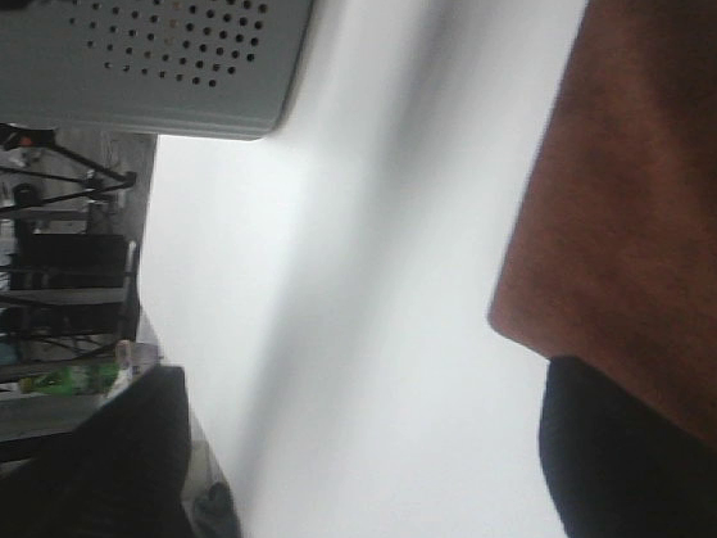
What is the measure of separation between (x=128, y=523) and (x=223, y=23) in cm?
31.9

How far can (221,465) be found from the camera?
0.503 metres

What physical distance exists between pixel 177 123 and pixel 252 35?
69 mm

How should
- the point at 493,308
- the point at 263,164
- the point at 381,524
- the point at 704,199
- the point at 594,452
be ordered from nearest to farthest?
the point at 594,452, the point at 704,199, the point at 493,308, the point at 381,524, the point at 263,164

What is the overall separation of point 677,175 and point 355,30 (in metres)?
0.209

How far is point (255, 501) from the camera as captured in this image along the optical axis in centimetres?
45.5

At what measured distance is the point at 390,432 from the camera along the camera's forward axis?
0.322m

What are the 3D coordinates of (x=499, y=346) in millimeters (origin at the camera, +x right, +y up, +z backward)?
(57, -31, -261)

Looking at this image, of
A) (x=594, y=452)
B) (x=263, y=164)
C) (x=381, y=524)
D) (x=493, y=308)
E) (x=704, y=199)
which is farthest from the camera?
(x=263, y=164)

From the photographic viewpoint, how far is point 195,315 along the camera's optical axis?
54.9cm

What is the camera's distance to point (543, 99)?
24.4 centimetres

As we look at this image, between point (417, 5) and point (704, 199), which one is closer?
point (704, 199)

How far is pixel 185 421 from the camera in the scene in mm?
119

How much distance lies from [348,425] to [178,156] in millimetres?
334

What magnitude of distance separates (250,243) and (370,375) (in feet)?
0.544

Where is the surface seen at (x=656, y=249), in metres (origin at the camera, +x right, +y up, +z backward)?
(0.093, 0.006, -0.201)

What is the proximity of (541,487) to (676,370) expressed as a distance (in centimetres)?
7.4

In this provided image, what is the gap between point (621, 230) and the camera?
0.693 ft

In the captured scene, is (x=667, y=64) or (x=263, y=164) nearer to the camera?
(x=667, y=64)

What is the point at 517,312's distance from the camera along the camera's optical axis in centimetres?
24.5

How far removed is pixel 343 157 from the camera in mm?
360

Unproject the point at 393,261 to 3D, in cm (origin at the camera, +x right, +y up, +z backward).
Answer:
(1.7, 0.4, -32.1)

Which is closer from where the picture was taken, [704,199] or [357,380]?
[704,199]
